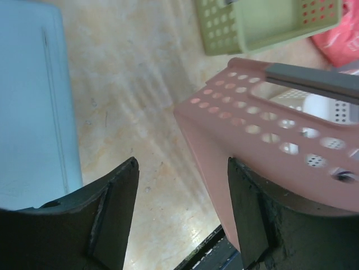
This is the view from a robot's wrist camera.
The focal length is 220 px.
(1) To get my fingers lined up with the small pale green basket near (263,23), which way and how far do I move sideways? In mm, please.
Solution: right: 150 mm
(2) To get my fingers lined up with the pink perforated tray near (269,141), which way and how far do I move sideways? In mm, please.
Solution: right: 54 mm
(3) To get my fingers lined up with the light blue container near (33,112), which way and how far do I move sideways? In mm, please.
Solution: left: 112 mm
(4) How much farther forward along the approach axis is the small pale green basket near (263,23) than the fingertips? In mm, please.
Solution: about 347 mm
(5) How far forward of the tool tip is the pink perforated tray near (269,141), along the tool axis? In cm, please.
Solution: about 0.6 cm
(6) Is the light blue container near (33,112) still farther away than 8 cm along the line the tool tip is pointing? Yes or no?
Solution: no
